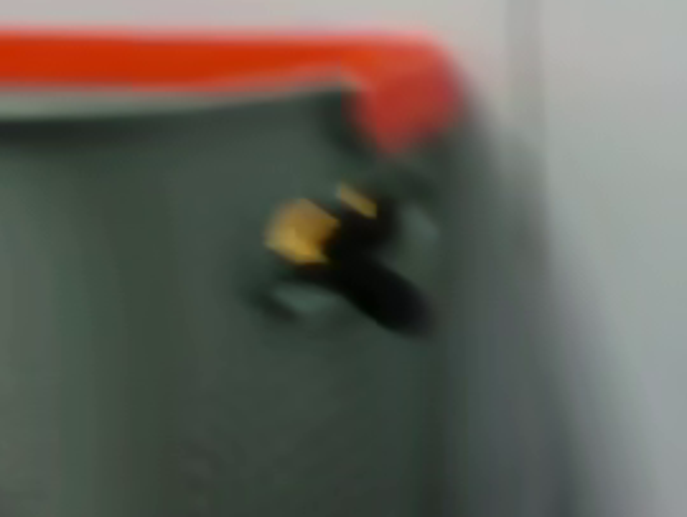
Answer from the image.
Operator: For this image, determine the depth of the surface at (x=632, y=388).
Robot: That's 56.0 cm.
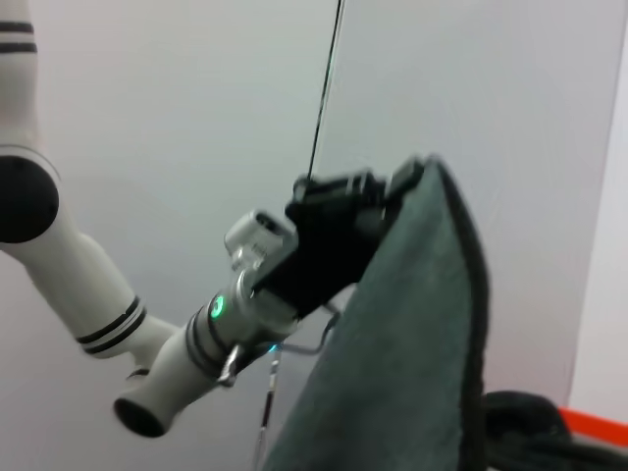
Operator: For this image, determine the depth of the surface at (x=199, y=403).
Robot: That's 68.1 cm.
